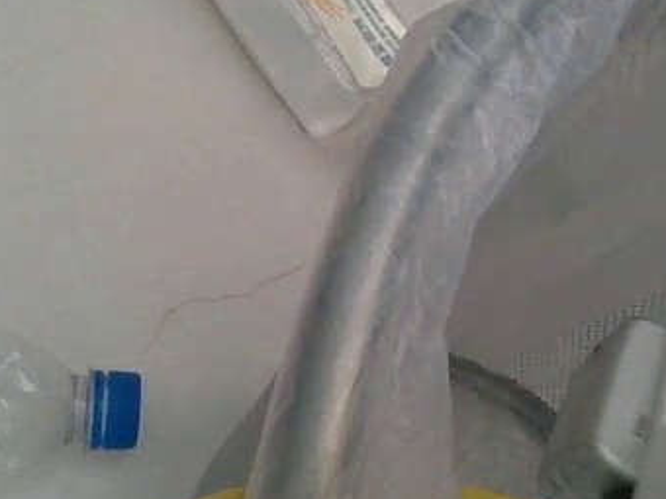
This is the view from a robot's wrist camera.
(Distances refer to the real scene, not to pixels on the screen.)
Pixel (330, 417) and pixel (173, 355) sit about 28.3 cm from each other.
The distance of pixel (36, 73) from pixel (384, 286) is about 34.0 cm.
The z-distance from the camera to pixel (330, 417) is 7.1 cm.
Looking at pixel (551, 108) and pixel (36, 73), what sits nearer the lens is pixel (551, 108).
From the camera, pixel (249, 237) is more distant than pixel (384, 286) by 29.8 cm.
The distance from the camera to pixel (42, 351) is 31.1 cm.
The distance separating pixel (249, 237) and pixel (42, 351) is roughly 11.0 cm.
